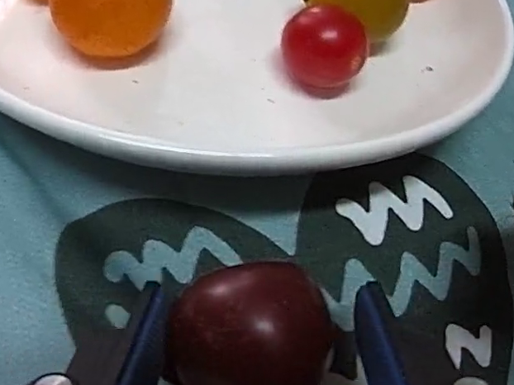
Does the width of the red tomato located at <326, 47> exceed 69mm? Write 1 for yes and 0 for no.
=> 0
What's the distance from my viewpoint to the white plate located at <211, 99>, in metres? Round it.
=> About 0.17m.
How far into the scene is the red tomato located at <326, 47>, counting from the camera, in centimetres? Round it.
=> About 17cm.
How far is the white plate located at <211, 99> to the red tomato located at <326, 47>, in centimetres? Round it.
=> About 4cm.
